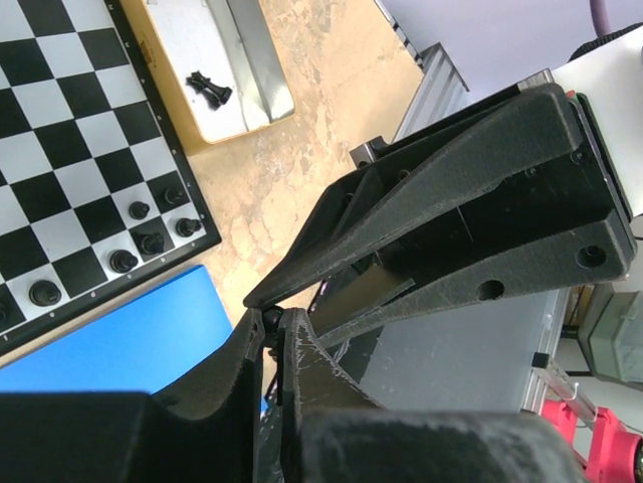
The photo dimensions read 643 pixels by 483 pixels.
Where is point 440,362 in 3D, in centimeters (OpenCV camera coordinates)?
(17.3, 17.7, 63.5)

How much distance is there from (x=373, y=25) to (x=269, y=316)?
56.6cm

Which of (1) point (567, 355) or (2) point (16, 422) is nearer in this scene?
(2) point (16, 422)

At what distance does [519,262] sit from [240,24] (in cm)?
41.1

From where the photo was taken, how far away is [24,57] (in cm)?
31.0

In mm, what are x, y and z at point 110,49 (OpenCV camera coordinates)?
(-177, -160, 351)

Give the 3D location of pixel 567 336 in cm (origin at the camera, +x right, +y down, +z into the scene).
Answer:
(119.2, 46.2, 213.4)

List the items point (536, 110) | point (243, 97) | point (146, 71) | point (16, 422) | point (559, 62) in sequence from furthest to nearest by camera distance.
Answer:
point (559, 62) > point (243, 97) > point (146, 71) > point (536, 110) > point (16, 422)

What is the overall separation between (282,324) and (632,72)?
13.2 cm

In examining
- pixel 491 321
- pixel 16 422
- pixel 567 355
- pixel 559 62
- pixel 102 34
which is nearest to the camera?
pixel 16 422

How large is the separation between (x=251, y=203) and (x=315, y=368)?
375mm

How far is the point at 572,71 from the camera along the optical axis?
0.143m

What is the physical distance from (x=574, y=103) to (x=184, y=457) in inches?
5.76

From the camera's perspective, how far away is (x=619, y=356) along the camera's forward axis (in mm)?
1979

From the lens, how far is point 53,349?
0.320 meters

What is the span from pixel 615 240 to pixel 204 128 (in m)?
0.362

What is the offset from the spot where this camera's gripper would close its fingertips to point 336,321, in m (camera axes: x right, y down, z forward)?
(0.019, 0.002, 0.007)

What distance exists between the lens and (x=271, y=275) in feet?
0.534

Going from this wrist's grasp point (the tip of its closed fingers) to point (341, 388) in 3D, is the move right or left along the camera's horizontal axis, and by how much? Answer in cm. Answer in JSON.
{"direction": "right", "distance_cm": 1.8}

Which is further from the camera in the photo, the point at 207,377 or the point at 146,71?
the point at 146,71

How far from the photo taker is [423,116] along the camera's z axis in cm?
65.0

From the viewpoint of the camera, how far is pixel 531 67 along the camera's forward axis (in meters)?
0.649

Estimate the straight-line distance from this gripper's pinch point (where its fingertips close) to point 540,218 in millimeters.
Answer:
97

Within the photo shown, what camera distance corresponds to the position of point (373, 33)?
1.950 ft

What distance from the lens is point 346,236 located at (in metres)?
0.153

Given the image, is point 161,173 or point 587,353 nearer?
point 161,173

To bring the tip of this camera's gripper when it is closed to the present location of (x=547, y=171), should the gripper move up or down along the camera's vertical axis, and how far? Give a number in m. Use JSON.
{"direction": "up", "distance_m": 0.050}
